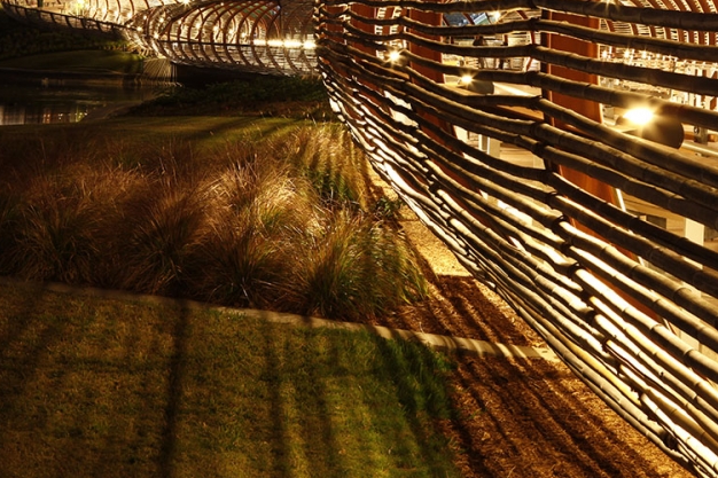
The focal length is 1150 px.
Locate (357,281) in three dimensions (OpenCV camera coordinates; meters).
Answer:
(-0.01, 0.29, 7.86)

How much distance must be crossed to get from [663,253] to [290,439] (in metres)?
3.23

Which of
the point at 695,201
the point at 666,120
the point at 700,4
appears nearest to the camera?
the point at 695,201

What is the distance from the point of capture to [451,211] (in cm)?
516

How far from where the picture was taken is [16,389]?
234 inches

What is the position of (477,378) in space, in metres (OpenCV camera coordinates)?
(0.68, 0.80, 6.67)

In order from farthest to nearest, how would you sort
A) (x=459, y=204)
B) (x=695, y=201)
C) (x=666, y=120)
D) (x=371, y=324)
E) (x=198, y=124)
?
(x=198, y=124) > (x=371, y=324) > (x=459, y=204) > (x=666, y=120) > (x=695, y=201)

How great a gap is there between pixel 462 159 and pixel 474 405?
2.26 m

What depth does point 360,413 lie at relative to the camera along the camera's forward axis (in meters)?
6.03

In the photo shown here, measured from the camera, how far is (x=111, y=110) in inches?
1024

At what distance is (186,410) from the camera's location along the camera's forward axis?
5.86 meters

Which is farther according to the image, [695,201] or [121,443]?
[121,443]

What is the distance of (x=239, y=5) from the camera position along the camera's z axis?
32.5m

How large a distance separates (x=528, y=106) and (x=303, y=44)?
26.7 meters

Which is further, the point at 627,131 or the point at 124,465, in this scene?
the point at 124,465

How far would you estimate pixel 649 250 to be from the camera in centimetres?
277

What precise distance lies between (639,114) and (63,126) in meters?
14.2

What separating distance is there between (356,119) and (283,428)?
3602 mm

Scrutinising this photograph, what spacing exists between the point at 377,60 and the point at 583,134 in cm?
356

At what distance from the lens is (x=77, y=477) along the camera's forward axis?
503 centimetres

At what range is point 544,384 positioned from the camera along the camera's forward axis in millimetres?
6640

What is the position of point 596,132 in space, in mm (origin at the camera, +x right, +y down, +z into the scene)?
(606, -272, 2973)

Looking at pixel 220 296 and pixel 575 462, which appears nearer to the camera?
pixel 575 462
